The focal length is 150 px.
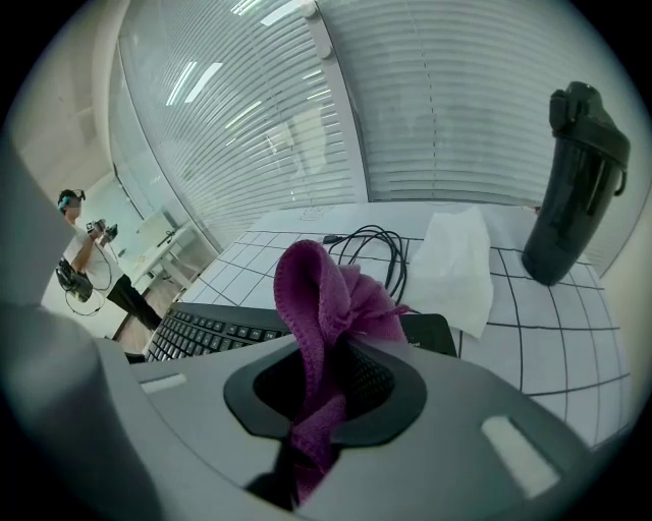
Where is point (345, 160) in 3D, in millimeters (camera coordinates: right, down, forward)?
(43, -233, 325)

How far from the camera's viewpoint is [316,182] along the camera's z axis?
40.0cm

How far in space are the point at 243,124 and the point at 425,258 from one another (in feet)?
1.834

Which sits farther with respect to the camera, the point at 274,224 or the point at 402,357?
the point at 274,224

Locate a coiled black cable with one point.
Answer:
(372, 250)

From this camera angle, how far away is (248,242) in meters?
0.370

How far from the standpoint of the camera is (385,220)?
272 mm

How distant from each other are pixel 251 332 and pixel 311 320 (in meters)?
0.108

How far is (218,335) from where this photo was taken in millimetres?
152

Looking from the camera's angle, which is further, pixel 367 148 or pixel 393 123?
pixel 367 148

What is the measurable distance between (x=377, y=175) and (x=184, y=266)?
2.632 metres

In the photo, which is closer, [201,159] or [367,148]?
[367,148]

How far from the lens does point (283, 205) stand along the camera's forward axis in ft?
1.661

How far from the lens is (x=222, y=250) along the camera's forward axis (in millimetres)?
1050

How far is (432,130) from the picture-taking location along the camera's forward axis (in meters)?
0.215

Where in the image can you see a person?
(88,266)

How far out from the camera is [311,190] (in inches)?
16.79

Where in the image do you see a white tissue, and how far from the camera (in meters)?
(459, 270), 0.143 meters

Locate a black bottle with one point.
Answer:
(577, 183)

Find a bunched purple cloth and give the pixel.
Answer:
(320, 296)

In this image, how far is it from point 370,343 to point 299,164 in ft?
1.445

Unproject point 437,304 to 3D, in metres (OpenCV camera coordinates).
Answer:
(0.110, 0.046, 0.131)
